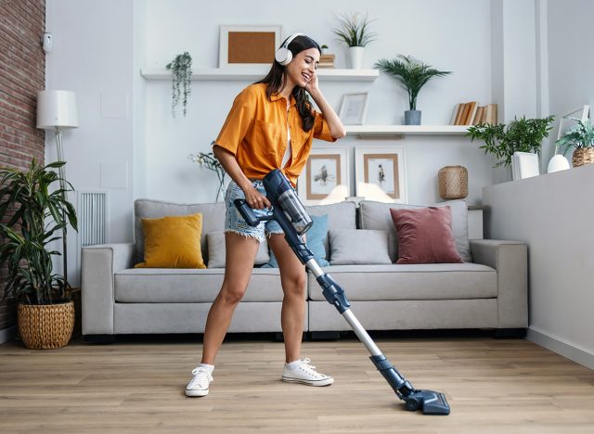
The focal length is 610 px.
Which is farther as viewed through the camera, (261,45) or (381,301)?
(261,45)

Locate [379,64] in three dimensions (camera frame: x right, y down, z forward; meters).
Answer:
(0.63, -1.16, 4.62)

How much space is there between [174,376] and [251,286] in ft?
2.85

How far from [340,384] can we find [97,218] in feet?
7.90

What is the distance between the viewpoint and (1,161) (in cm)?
353

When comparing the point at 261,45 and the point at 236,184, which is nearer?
the point at 236,184

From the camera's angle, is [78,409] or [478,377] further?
[478,377]

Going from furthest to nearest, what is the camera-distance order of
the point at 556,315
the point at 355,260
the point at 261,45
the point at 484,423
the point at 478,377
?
the point at 261,45 → the point at 355,260 → the point at 556,315 → the point at 478,377 → the point at 484,423

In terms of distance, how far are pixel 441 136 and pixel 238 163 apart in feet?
8.71

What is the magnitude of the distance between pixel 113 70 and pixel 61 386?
247 cm

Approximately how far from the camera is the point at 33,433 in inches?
75.3

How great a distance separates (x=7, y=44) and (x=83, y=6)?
0.77 m

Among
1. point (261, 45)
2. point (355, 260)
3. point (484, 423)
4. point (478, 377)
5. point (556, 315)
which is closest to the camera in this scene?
point (484, 423)

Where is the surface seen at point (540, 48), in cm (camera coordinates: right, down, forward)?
(176, -122, 438)

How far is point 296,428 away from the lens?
1945mm

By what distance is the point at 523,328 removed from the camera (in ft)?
11.5

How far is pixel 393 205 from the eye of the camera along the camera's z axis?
13.7 ft

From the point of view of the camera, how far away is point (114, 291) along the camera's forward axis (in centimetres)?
343

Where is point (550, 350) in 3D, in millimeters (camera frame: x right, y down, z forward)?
(1336, 701, 3193)

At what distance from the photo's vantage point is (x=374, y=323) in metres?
3.46

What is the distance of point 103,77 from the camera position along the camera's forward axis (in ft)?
13.9

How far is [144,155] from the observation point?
4500 mm

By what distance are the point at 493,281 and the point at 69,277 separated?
9.15ft
